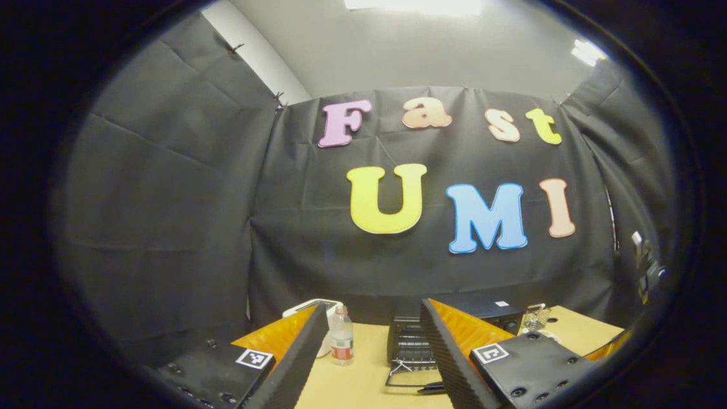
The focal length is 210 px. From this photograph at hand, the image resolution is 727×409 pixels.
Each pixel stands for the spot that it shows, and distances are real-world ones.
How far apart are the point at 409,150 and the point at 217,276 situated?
1068 mm

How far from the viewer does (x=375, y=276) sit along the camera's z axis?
0.79 m

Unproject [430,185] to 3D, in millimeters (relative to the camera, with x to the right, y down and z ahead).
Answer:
(289, -95, 856)

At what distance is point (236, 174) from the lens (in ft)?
2.82

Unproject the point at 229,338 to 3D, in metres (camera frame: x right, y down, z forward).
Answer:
(-0.589, 0.648, 0.559)

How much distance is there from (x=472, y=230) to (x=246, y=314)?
110.3 centimetres

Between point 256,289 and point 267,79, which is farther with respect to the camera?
point 267,79

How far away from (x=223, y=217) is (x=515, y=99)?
72.08 inches

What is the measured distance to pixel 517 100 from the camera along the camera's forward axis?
900mm

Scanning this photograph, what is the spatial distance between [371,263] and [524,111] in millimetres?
1367

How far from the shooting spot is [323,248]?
34.05 inches

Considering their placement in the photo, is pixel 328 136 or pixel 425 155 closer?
pixel 425 155

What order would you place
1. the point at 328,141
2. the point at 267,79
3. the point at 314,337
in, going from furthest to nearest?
the point at 267,79 > the point at 328,141 > the point at 314,337

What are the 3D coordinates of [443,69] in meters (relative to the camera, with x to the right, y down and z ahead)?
(0.911, -1.810, 1.769)

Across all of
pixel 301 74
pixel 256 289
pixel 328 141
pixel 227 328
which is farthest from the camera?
pixel 301 74

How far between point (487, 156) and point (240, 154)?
1232 mm

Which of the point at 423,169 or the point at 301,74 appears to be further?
the point at 301,74

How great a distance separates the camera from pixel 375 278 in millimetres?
784

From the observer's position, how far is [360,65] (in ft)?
6.28

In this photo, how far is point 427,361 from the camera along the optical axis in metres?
0.40

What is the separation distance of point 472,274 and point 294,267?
77.9 cm

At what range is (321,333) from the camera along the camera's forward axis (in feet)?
0.38

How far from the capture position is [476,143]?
0.87 metres
